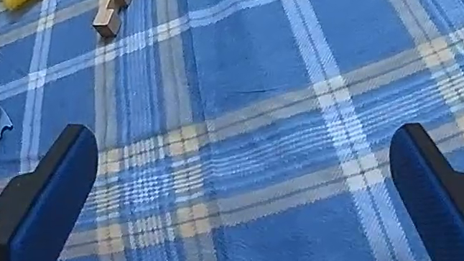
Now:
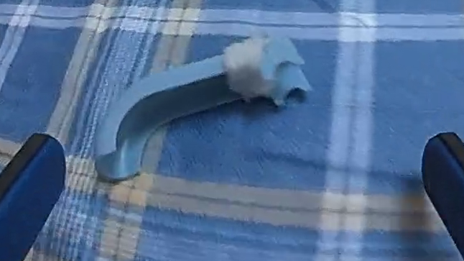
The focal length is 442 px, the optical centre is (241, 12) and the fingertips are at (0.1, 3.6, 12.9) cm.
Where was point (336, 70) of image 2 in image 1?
[25, 108]
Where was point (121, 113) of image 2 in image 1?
out of view
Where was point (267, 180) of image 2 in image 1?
out of view
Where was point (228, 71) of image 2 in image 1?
out of view
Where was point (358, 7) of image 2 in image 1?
[38, 68]
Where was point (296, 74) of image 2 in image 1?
[4, 117]
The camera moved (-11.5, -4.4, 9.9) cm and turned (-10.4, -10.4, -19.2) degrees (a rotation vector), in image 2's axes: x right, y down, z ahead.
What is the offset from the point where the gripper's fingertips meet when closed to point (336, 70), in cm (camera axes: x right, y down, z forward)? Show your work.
In image 1: (25, 108)
Lens distortion: too large to triangulate
Depth: about 14.6 cm
Right of the camera = (x - centre x) * depth / focal length = (336 - 241) * 14.6 / 442 = 3.1 cm
Down from the camera = (y - centre y) * depth / focal length = (70 - 12) * 14.6 / 442 = 1.9 cm
From the fingertips = (right, down, depth) - fingertips = (3.1, 1.9, 14.6) - (0.1, 3.6, 12.9) = (3.0, -1.7, 1.7) cm
Between the fingers? no
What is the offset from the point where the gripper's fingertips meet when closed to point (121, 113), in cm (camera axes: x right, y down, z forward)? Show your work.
In image 1: out of view, so can't triangulate
Depth: about 13.4 cm
Right of the camera: about -3.8 cm
Down from the camera: about 3.2 cm
From the fingertips = (right, down, depth) - fingertips = (-3.8, 3.2, 13.4) - (0.1, 3.6, 12.9) = (-3.9, -0.4, 0.5) cm
Between the fingers? maybe
